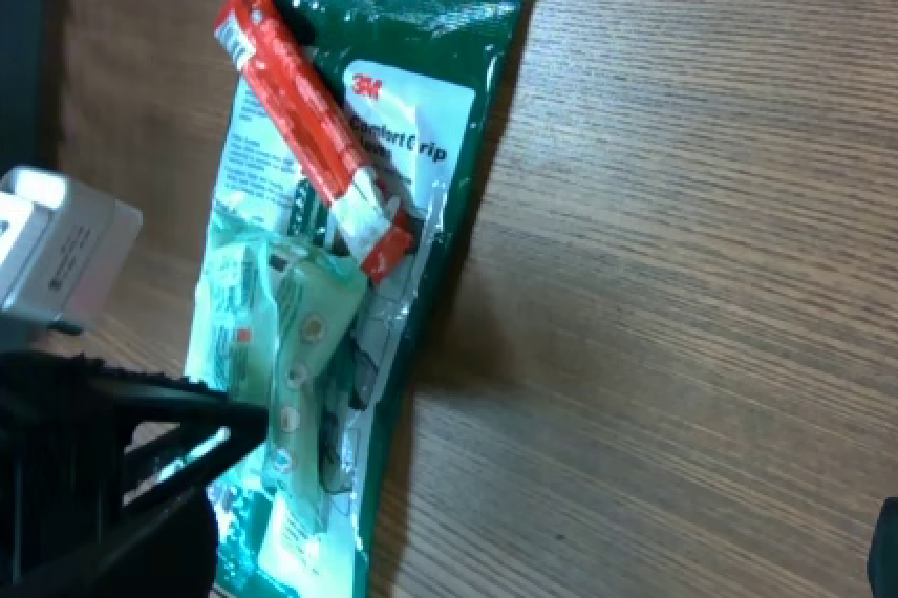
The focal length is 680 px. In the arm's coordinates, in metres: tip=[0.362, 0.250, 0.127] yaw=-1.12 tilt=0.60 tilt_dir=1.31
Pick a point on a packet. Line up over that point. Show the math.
Packet: at (403, 30)
Going straight down, the gripper lands at: (745, 372)
Gap right in the picture ~ -0.130 m
Gap up in the picture ~ 0.124 m
Picture right, in the arm's axes = (cos(yaw), sin(yaw)) = (cos(-1.12), sin(-1.12)) = (0.436, -0.900)
Picture up, in the arm's axes = (-sin(yaw), cos(yaw)) = (0.900, 0.436)
Move = gap right * picture right + gap up * picture up = -0.130 * (0.436, -0.900) + 0.124 * (0.900, 0.436) = (0.055, 0.171) m
Target = tip + move = (0.362, 0.250) + (0.055, 0.171) = (0.417, 0.421) m
Distance to move = sqrt(0.055**2 + 0.171**2) = 0.180 m
Already lined up (within 0.02 m)? 0.180 >= 0.02, so no
